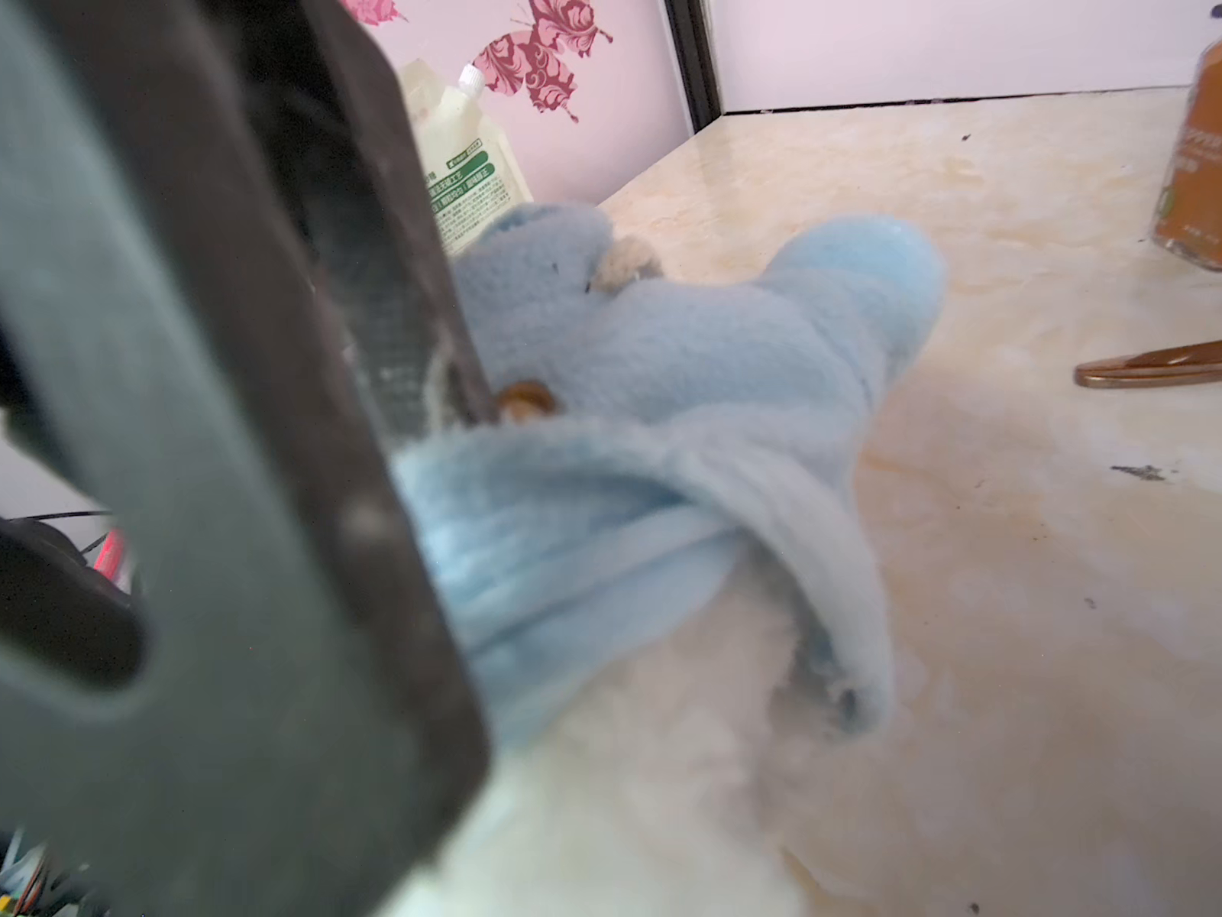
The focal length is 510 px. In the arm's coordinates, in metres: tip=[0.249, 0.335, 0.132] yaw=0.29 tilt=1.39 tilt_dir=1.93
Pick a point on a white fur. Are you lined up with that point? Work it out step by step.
White fur: pixel (616, 819)
Where the gripper would land if lowered vertically: (708, 900)
Error right in the picture ~ 0.017 m (measured in the arm's xy plane; from this camera angle, the point appears left of the landing spot)
Error up in the picture ~ -0.022 m (measured in the arm's xy plane; from this camera angle, the point appears above the landing spot)
Picture right, in the arm's axes = (cos(yaw), sin(yaw)) = (cos(0.29), sin(0.29)) = (0.958, 0.286)
Picture up, in the arm's axes = (-sin(yaw), cos(yaw)) = (-0.286, 0.958)
Move = error right * picture right + error up * picture up = 0.017 * (0.958, 0.286) + (-0.022) * (-0.286, 0.958) = (0.023, -0.016) m
Target = tip + move = (0.249, 0.335) + (0.023, -0.016) = (0.272, 0.319) m
Distance to move = sqrt(0.023**2 + (-0.016)**2) = 0.028 m
Lined up (within 0.02 m)? 0.028 >= 0.02, so no
